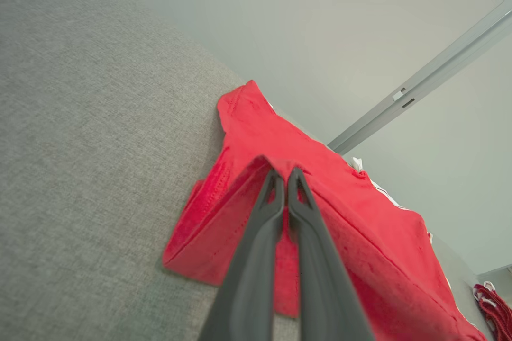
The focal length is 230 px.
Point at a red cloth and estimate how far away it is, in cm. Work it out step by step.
Location: (500, 316)
Endpoints: (486, 320), (509, 308)
Size in the image = sqrt((509 - 486)**2 + (320 - 308)**2) = 26 px
Physical size ~ 4.5 cm
Depth = focal length * physical size / size in the image = 230 * 4.5 / 26 = 39.8 cm
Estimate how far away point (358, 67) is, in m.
0.578
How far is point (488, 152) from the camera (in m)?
0.682
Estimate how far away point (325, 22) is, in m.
0.524
